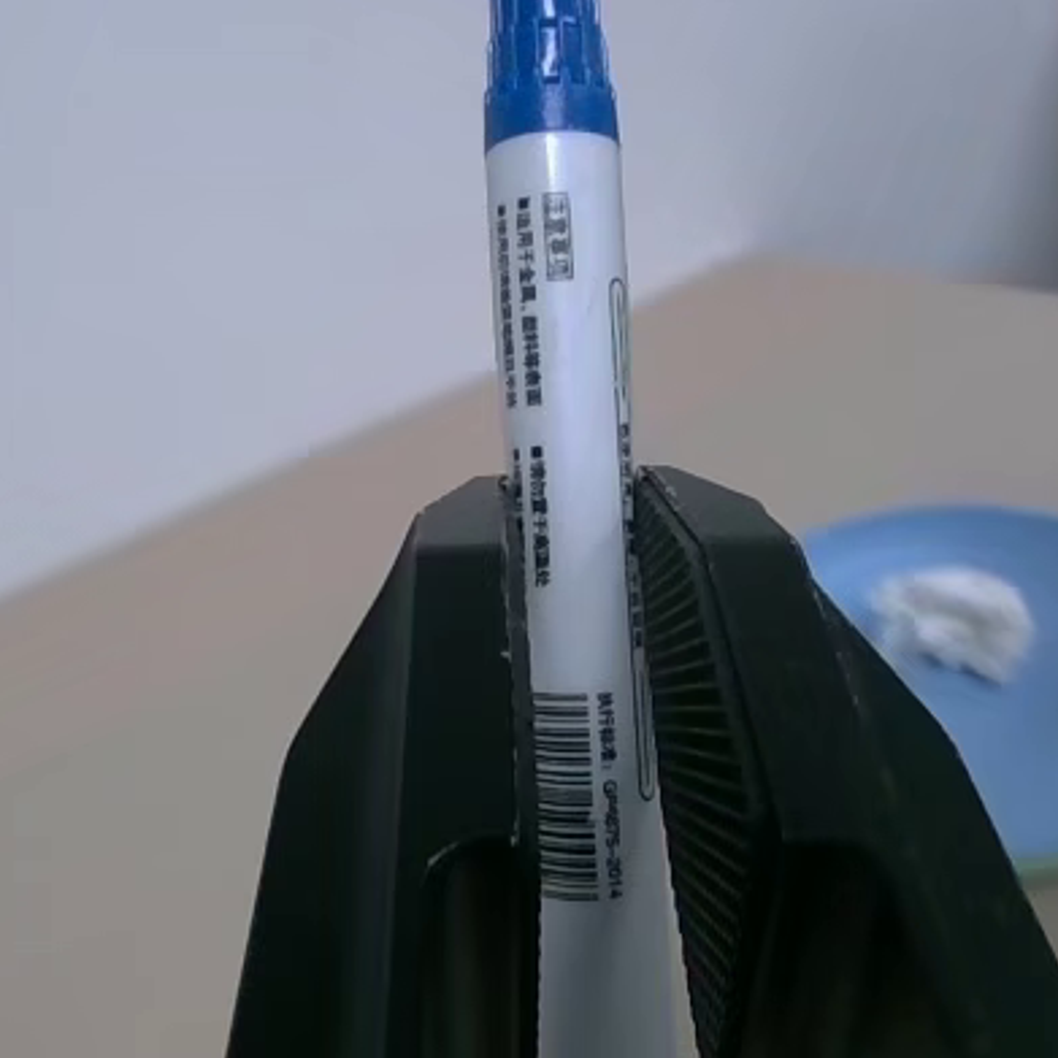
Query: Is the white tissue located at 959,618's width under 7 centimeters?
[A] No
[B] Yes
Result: [B]
